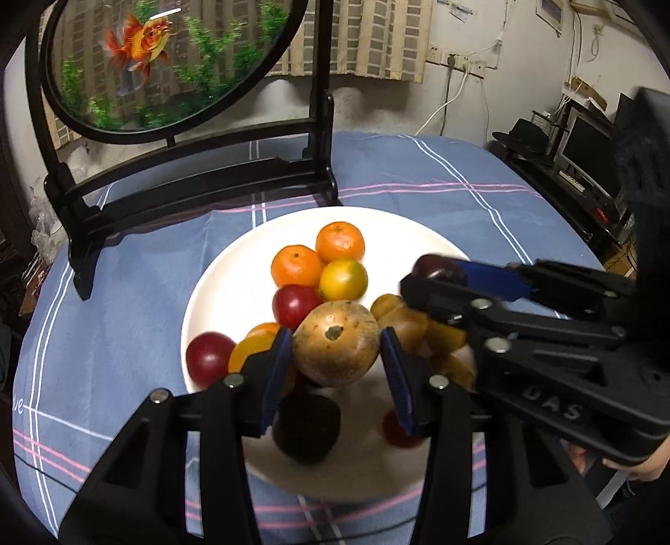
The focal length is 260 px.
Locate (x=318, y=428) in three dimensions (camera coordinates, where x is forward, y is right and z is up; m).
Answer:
(0.124, -0.009, -0.091)

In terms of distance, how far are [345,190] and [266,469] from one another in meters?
0.315

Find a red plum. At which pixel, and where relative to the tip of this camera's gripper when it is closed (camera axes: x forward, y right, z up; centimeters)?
(295,304), offset (4.7, -2.7, 0.8)

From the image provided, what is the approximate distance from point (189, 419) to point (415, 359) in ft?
0.279

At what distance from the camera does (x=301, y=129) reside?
26.0 cm

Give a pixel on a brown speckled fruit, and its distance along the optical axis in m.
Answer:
(335,344), 0.114 m

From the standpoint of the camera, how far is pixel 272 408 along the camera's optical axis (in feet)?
0.254

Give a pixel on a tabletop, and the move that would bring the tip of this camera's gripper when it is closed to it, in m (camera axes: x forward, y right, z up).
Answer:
(419, 176), offset (0.230, 0.129, 0.171)

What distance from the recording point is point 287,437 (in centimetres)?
11.6

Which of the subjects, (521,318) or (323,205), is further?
(323,205)

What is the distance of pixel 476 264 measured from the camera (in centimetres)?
13.0

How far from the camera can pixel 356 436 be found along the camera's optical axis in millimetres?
147

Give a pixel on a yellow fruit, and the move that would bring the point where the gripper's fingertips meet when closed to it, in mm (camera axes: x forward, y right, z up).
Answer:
(344, 279), offset (67, 8, 25)

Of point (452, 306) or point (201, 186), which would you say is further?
point (201, 186)

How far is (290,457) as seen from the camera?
11.7cm

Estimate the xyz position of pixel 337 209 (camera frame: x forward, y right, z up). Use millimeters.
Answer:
(264, 3, 59)

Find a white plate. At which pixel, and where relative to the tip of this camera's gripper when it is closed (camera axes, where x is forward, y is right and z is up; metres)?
(210, 289), offset (0.064, -0.103, 0.015)

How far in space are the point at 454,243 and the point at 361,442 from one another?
231 mm

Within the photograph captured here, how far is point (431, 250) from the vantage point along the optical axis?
243mm

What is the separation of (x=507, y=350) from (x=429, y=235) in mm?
198

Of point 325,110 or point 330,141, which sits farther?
point 330,141

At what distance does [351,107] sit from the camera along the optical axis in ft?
2.728
